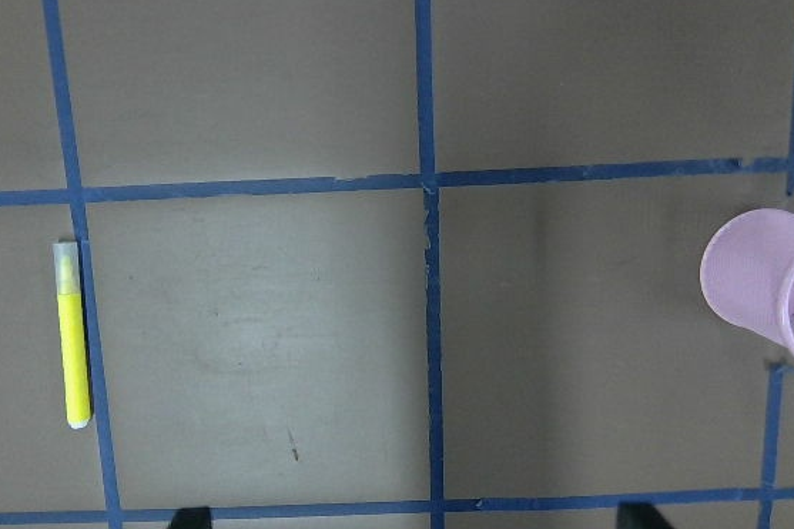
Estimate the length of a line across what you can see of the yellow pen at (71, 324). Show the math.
Actual span ≈ 13.3 cm
Edges: (65, 242), (79, 428)
Span in pixels = √((79 − 65)² + (428 − 242)²) = 187 px
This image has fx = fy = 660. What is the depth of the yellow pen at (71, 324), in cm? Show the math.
Distance = focal length × actual span ÷ span in pixels = 660 × 13.3 ÷ 187 = 46.9 cm
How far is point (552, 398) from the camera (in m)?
0.474
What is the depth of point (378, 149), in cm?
44.3
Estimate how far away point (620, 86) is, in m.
0.432
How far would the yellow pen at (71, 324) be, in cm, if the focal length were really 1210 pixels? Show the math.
Distance = focal length × actual span ÷ span in pixels = 1210 × 13.3 ÷ 187 = 86.1 cm
